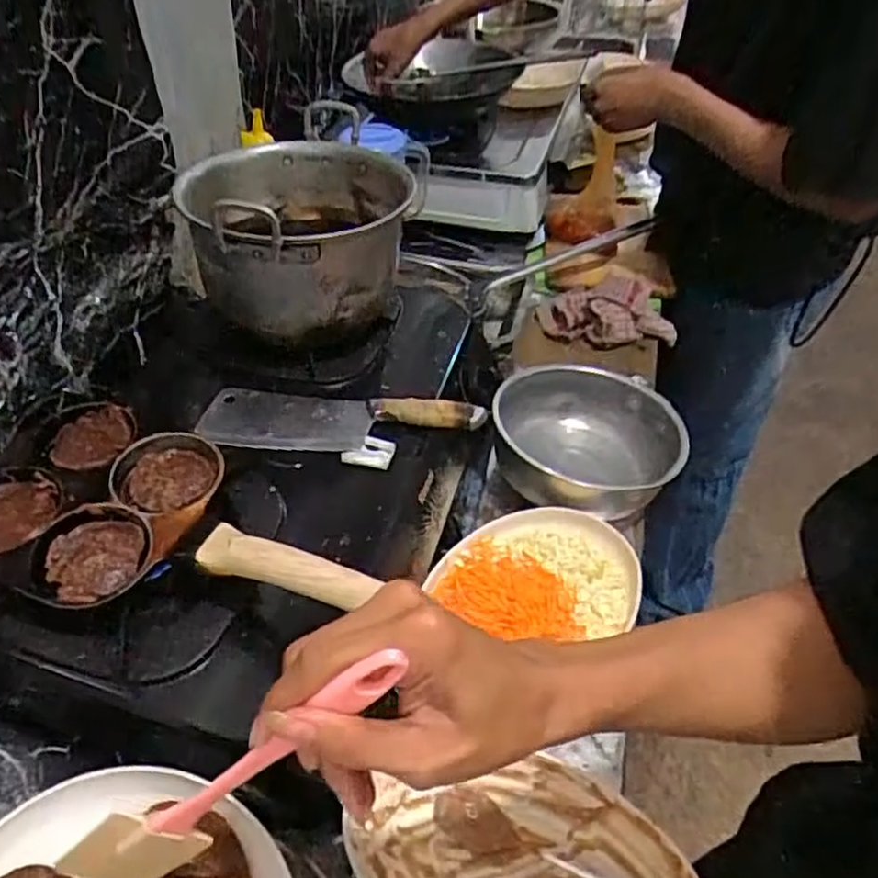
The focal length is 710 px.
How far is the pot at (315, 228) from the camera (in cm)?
75.5
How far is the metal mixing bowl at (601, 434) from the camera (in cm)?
76.8
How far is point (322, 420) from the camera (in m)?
0.689
